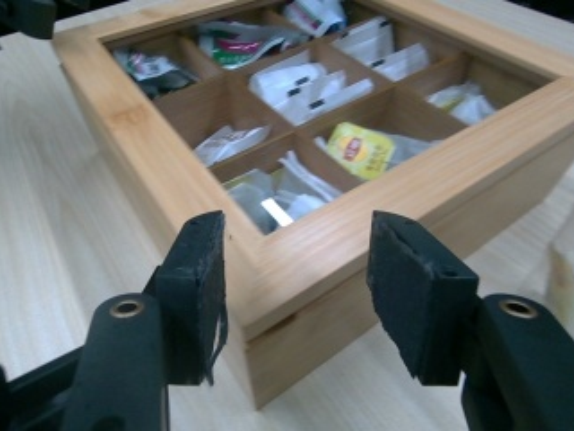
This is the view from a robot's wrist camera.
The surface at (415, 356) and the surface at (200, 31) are twenty-seven centimetres apart.
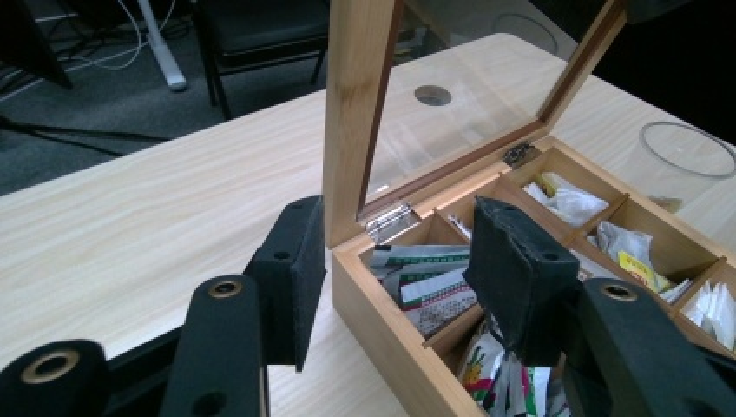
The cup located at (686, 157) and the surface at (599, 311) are thirty-five centimetres apart.
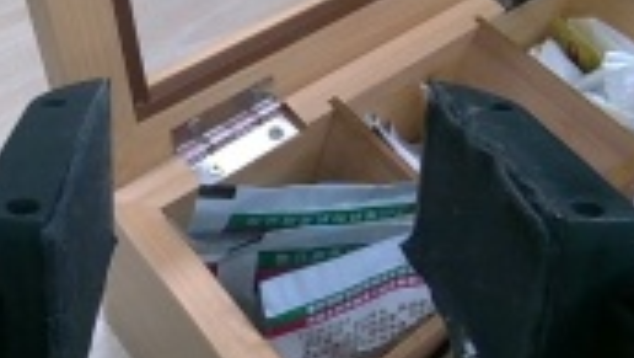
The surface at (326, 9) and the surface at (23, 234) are nineteen centimetres apart.
